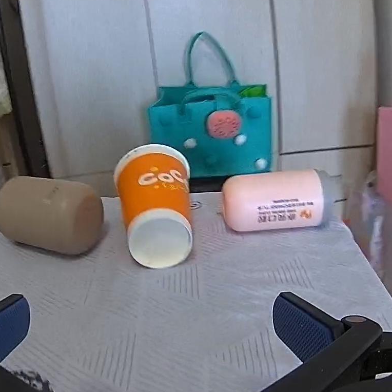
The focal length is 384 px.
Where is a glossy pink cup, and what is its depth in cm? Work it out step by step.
Position in the image: (274, 199)
Edge pixels: (275, 171), (280, 230)
Span in pixels = √((280 - 275)² + (230 - 171)²) = 59 px
True span ≈ 6.1 cm
Distance = focal length · true span / span in pixels = 384 · 6.1 / 59 = 39.7 cm
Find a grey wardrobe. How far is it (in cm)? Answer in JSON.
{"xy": [145, 6], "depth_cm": 93.2}
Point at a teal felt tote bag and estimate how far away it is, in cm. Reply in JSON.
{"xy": [212, 133], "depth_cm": 85.8}
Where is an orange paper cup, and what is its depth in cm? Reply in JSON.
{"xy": [158, 205], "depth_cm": 34.9}
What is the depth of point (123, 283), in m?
0.34
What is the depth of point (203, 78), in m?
1.01
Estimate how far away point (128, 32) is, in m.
0.96
